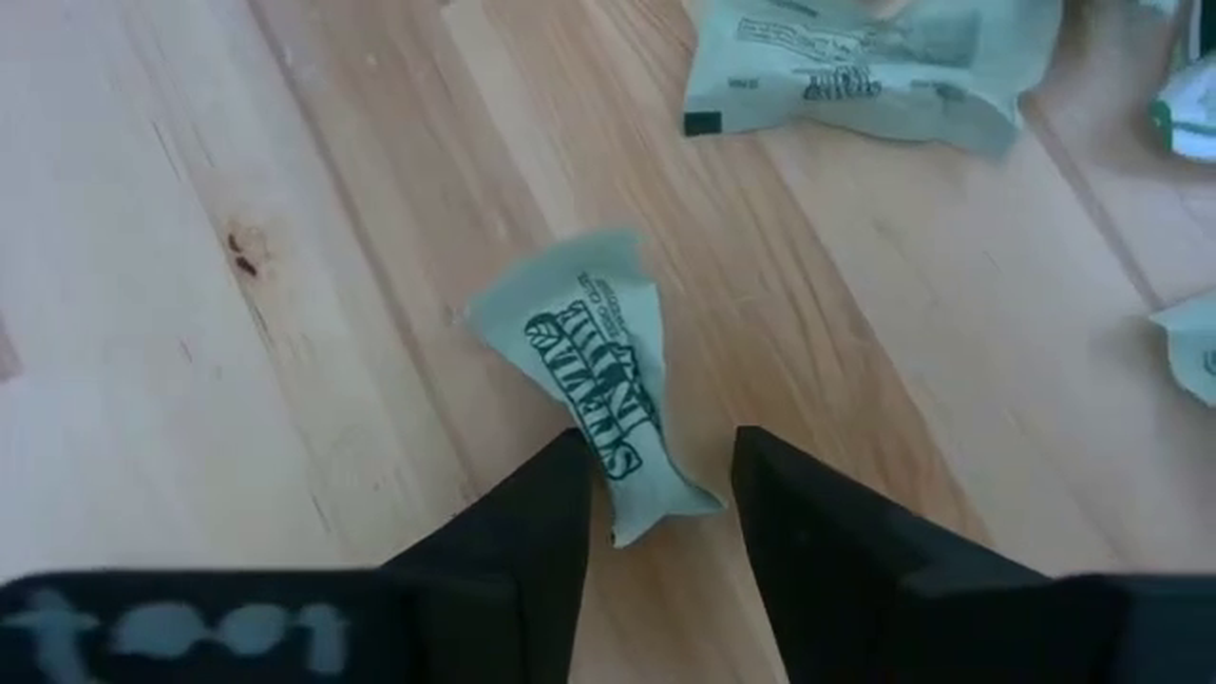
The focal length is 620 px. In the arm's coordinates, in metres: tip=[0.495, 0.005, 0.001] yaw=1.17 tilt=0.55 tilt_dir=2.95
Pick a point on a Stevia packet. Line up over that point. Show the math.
Stevia packet: pixel (597, 380)
Where the gripper would land: (669, 456)
Offset right in the image ≈ -0.012 m
Offset up in the image ≈ 0.012 m
Image right, in the arm's axes = (cos(yaw), sin(yaw)) = (cos(1.17), sin(1.17)) = (0.390, 0.921)
Image up, in the arm's axes = (-sin(yaw), cos(yaw)) = (-0.921, 0.390)
Move = offset right * image right + offset up * image up = -0.012 * (0.390, 0.921) + 0.012 * (-0.921, 0.390) = (-0.016, -0.006) m
Goal = tip + move = (0.495, 0.005) + (-0.016, -0.006) = (0.479, -0.001) m
Distance to move = sqrt((-0.016)^2 + (-0.006)^2) = 0.017 m
Already lined up (within 0.02 m)? 0.017 < 0.02, so yes
